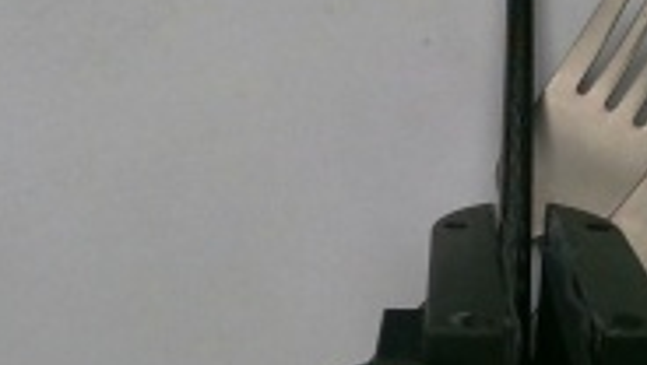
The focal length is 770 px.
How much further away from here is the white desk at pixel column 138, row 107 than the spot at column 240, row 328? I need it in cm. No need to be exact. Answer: About 3 centimetres
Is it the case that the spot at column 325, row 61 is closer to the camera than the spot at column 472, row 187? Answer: No
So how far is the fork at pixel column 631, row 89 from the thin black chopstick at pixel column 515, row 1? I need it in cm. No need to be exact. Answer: About 3 centimetres
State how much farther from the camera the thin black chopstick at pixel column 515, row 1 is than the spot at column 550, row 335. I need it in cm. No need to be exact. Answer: About 6 centimetres
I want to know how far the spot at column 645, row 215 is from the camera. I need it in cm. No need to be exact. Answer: About 12 centimetres
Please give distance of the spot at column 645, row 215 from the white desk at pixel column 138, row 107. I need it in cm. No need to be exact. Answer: About 10 centimetres
